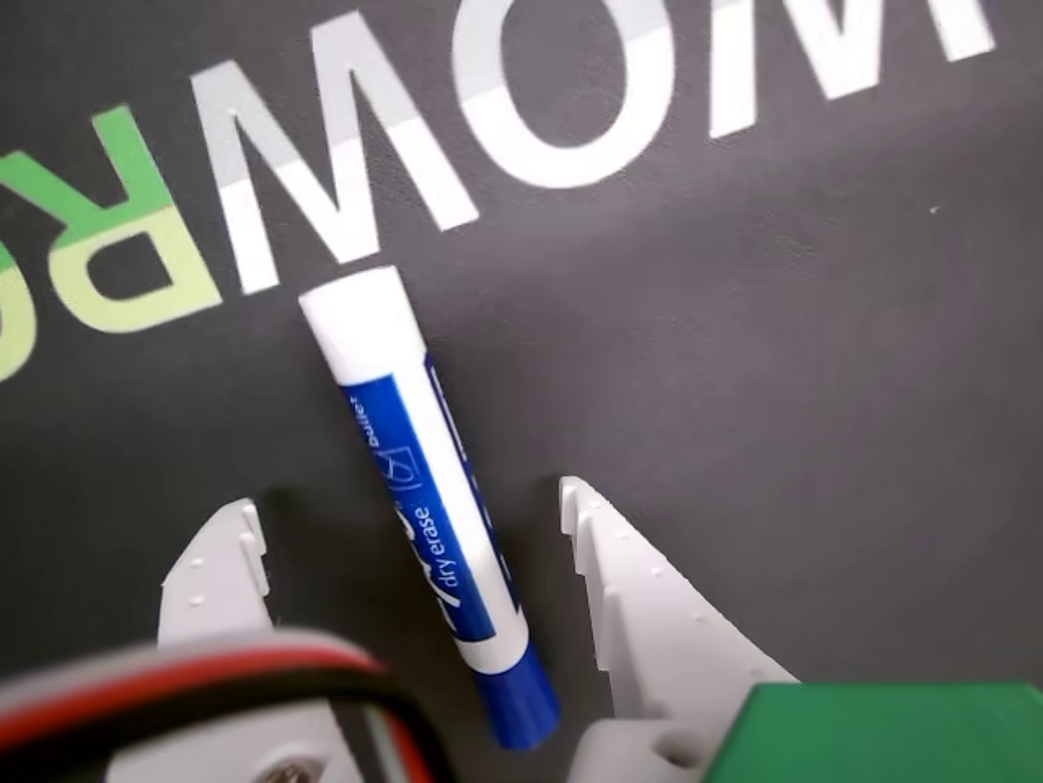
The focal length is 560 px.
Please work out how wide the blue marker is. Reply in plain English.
About 1.6 centimeters.
